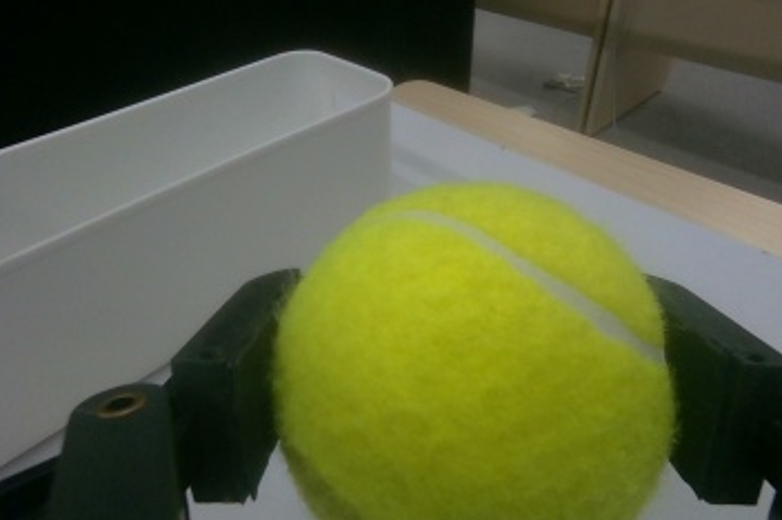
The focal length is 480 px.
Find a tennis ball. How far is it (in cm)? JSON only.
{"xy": [476, 403], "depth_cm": 6.1}
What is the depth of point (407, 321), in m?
0.06
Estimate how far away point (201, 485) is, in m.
0.07
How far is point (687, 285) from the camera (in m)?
0.28
